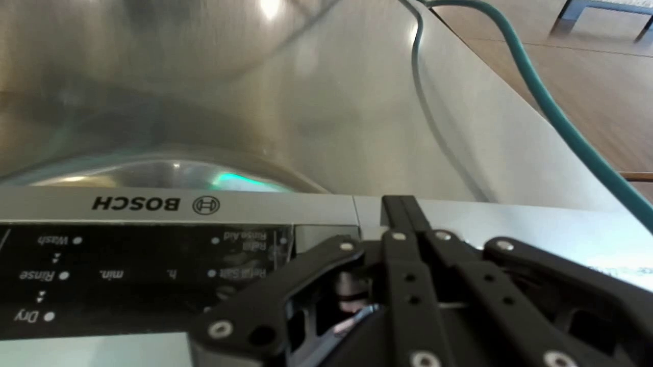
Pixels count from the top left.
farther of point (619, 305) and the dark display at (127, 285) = The dark display at (127, 285).
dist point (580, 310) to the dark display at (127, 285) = 5.8 inches.
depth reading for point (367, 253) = 5.0 inches.
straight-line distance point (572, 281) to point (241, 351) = 3.5 inches.
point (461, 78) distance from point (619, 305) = 13.2 inches.
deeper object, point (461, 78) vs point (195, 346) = Point (461, 78).
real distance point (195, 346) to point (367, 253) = 2.5 inches.
